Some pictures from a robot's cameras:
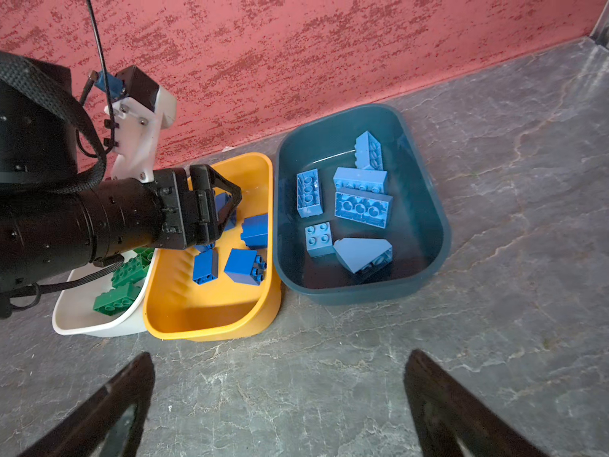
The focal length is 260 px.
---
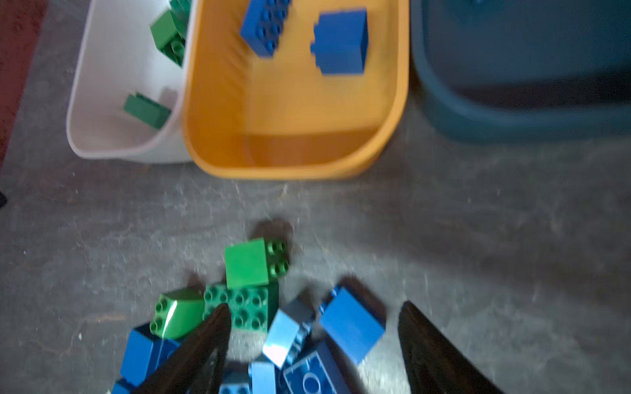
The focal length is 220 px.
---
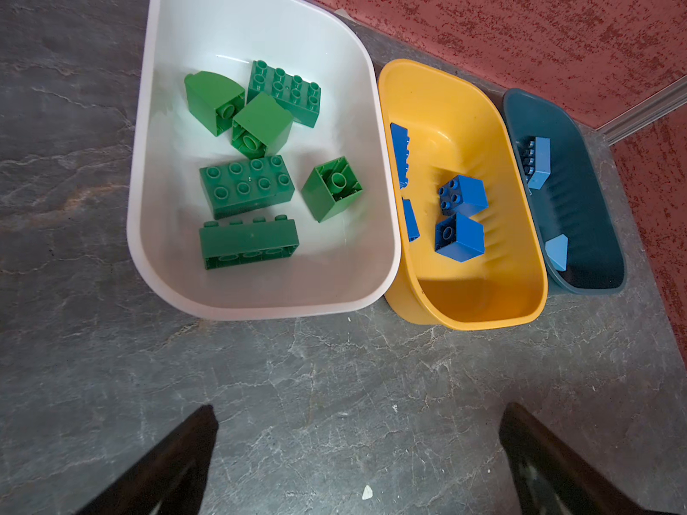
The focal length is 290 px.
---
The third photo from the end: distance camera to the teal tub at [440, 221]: 0.239 m
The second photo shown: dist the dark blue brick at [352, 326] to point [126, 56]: 0.378 m
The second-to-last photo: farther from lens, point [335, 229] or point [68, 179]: point [68, 179]
